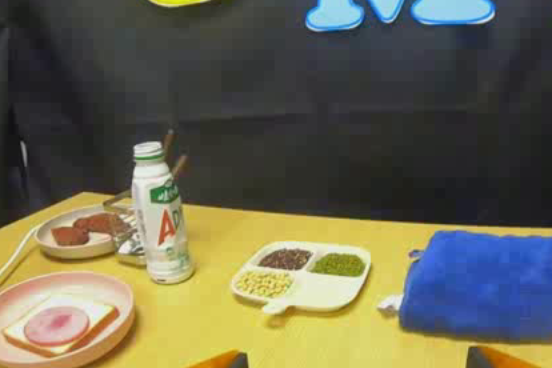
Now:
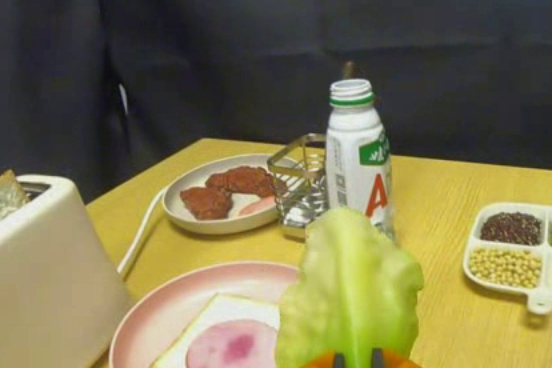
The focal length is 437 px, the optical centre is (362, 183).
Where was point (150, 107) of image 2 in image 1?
[43, 163]
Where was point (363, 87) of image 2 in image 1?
[156, 147]
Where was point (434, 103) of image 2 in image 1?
[261, 165]
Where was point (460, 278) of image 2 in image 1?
[228, 291]
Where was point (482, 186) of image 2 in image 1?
[283, 230]
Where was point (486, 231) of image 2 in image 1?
[263, 260]
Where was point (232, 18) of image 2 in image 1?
[109, 87]
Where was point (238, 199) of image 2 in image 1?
[93, 236]
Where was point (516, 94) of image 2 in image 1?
[328, 154]
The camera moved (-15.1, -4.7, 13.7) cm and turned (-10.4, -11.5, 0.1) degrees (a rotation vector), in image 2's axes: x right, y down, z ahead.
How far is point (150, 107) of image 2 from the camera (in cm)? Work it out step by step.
In image 1: (43, 163)
Lens distortion: too large to triangulate
Estimated depth ≈ 93.6 cm
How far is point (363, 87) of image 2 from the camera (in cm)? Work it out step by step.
In image 1: (156, 147)
Lens distortion: too large to triangulate
Estimated depth ≈ 37.3 cm
